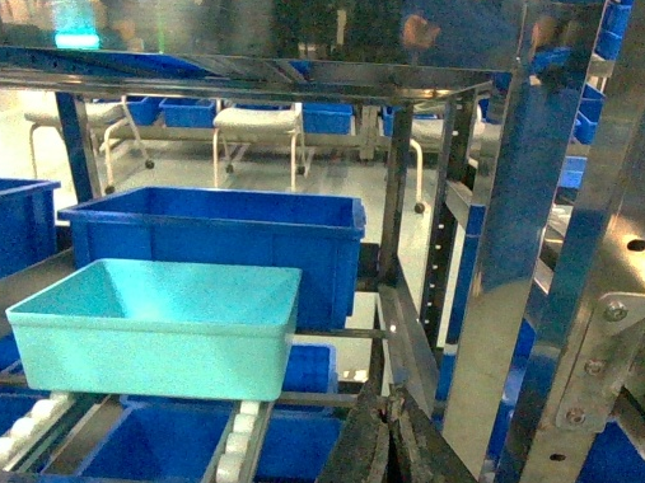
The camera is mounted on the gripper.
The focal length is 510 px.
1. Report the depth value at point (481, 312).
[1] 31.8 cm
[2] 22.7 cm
1
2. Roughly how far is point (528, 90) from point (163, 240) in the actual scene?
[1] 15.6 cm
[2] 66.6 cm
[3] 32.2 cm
2
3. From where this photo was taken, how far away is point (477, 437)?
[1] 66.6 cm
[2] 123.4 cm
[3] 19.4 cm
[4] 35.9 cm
4
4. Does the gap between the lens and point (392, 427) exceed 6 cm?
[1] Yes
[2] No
1
